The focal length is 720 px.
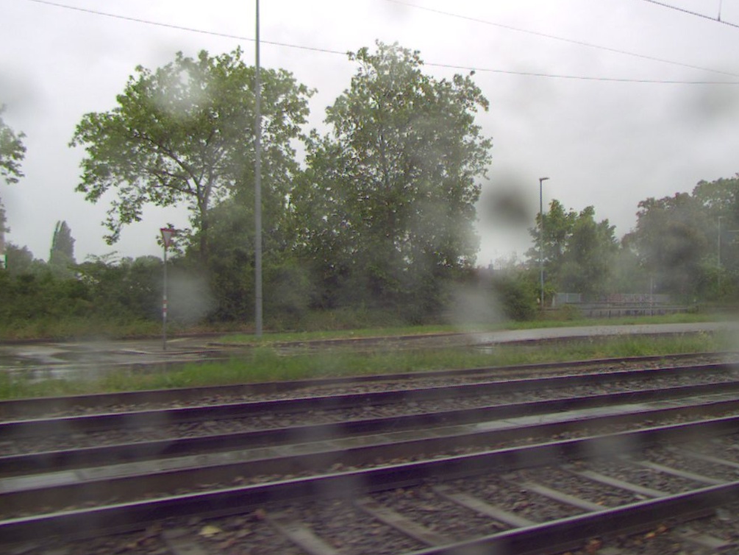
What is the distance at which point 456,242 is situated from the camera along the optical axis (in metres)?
35.6

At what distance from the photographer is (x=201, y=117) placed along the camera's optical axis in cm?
2919

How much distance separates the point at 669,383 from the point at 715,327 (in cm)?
676

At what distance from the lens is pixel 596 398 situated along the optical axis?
8900mm

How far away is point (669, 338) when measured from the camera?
14624 millimetres

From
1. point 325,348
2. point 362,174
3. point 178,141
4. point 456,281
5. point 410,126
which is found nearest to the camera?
point 325,348

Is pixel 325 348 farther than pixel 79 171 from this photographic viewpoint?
No

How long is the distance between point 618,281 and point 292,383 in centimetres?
5671

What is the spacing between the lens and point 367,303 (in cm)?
3612

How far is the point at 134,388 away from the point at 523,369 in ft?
20.1

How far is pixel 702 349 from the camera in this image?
47.2ft

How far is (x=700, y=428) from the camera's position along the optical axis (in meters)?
7.20

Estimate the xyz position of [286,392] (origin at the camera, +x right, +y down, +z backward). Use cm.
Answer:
(-107, 141, -923)

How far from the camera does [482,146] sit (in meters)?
39.2

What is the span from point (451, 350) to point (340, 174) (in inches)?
1002

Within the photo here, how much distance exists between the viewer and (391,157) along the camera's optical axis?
4231cm

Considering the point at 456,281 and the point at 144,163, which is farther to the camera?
the point at 456,281

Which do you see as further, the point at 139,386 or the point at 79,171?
the point at 79,171

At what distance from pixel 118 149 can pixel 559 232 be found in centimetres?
3395

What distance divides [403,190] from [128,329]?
15.8 meters

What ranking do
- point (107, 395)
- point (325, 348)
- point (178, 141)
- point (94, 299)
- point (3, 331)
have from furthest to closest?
1. point (178, 141)
2. point (94, 299)
3. point (3, 331)
4. point (325, 348)
5. point (107, 395)

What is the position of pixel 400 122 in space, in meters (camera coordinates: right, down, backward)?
(1.60, -7.71, -37.60)

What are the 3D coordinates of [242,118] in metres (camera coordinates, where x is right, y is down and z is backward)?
(-4.67, -5.58, -26.29)
